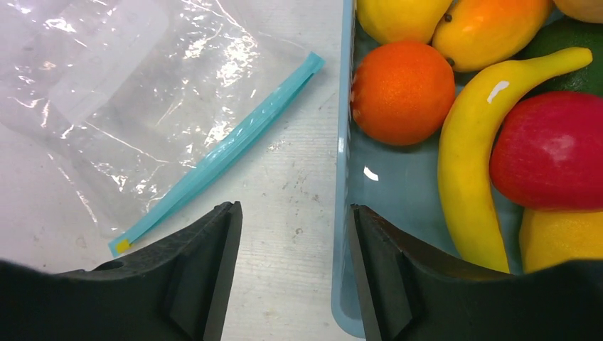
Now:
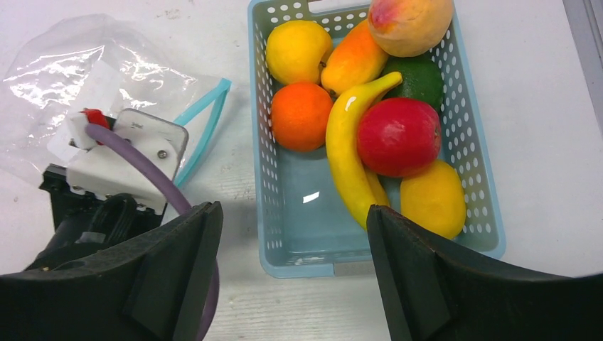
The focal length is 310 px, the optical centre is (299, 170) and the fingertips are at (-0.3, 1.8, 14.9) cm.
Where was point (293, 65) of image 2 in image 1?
[406, 13]
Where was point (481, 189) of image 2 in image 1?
out of view
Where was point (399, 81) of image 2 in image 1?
[584, 64]
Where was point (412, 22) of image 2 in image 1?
out of view
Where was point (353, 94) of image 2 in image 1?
[503, 76]
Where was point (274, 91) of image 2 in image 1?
[360, 47]
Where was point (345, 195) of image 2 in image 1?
[461, 229]
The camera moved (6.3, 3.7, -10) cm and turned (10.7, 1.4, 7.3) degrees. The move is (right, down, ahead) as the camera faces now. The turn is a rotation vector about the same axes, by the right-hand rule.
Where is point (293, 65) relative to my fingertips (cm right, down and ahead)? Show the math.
In image 1: (406, 13)
Lens distortion: small
With the camera's turn undone = (406, 13) rotated by (-10.7, -1.4, -7.3) degrees = (374, 70)
Shift in x = 374 - 293 = 81 px
Pixels from centre = 374 - 299 = 75 px
Depth = (focal length × move right - pixels from centre × move ahead) / shift = (310 × 6.3 - 75 × (-10)) / 81 = (1953 - (-750)) / 81 = 2703 / 81 = 33.4 cm
Right of the camera = (x - centre x) × depth / focal length = (293 - 299) × 33.4 / 310 = -0.6 cm
Down from the camera = (y - centre y) × depth / focal length = (65 - 170) × 33.4 / 310 = -11.3 cm
Offset = (right, down, depth) - fingertips = (-0.6, -11.3, 33.4) - (-0.3, 1.8, 14.9) = (-0.3, -13.1, 18.5) cm
Between the fingers? no
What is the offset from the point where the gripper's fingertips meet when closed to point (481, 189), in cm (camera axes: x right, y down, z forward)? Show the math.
In image 1: out of view, so can't triangulate
Depth by eye ≈ 27.4 cm
Right of the camera ≈ 16.3 cm
Down from the camera ≈ 1.7 cm
Offset = (right, down, depth) - fingertips = (16.3, 1.7, 27.4) - (-0.3, 1.8, 14.9) = (16.6, -0.1, 12.5) cm
Between the fingers? no
